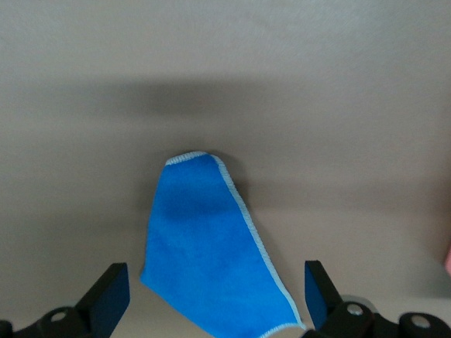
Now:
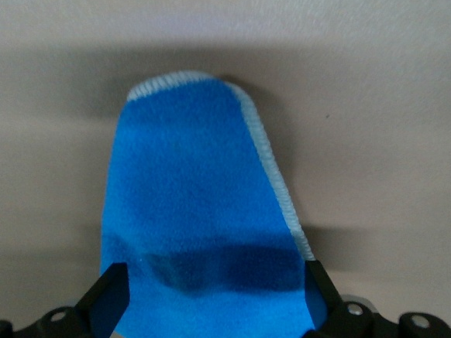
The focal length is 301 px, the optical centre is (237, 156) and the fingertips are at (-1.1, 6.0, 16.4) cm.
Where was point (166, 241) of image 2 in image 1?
[183, 232]
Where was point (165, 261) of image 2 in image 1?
[183, 244]
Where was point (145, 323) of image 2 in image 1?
[168, 282]
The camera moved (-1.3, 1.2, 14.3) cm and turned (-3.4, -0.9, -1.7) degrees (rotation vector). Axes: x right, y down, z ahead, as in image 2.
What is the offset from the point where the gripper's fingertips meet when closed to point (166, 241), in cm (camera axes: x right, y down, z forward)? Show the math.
In image 1: (183, 232)
Lens distortion: small
Without the rotation = (183, 232) rotated by (3.4, 0.9, 1.7) degrees = (187, 212)
Disparity in y = 212 − 241 = -29 px
Pixels from centre = 212 − 156 = 56 px
Depth = (focal length × move down − pixels from centre × move ahead) ÷ disparity = (301 × 1.2 − 56 × 14.3) ÷ (-29) = (361.2 − 800.8) ÷ (-29) = -439.6 ÷ (-29) = 15.2 cm
Right of the camera = (x − centre x) × depth ÷ focal length = (166 − 237) × 15.2 ÷ 301 = -3.6 cm
Down from the camera = (y − centre y) × depth ÷ focal length = (241 − 156) × 15.2 ÷ 301 = 4.3 cm
Offset = (right, down, depth) − fingertips = (-3.6, 4.3, 15.2) − (-1.1, 6.0, 16.4) = (-2.5, -1.7, -1.2) cm
Is that point where the fingertips would close? no
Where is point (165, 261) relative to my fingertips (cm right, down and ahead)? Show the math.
In image 1: (183, 244)
Lens distortion: small
Without the rotation = (183, 244) rotated by (3.4, 0.9, 1.7) degrees = (186, 223)
Disparity in y = 223 − 261 = -38 px
Pixels from centre = 223 − 156 = 67 px
Depth = (focal length × move down − pixels from centre × move ahead) ÷ disparity = (301 × 1.2 − 67 × 14.3) ÷ (-38) = (361.2 − 958.1) ÷ (-38) = -596.9 ÷ (-38) = 15.7 cm
Right of the camera = (x − centre x) × depth ÷ focal length = (165 − 237) × 15.7 ÷ 301 = -3.8 cm
Down from the camera = (y − centre y) × depth ÷ focal length = (261 − 156) × 15.7 ÷ 301 = 5.5 cm
Offset = (right, down, depth) − fingertips = (-3.8, 5.5, 15.7) − (-1.1, 6.0, 16.4) = (-2.7, -0.5, -0.7) cm
Is that point where the fingertips would close? maybe
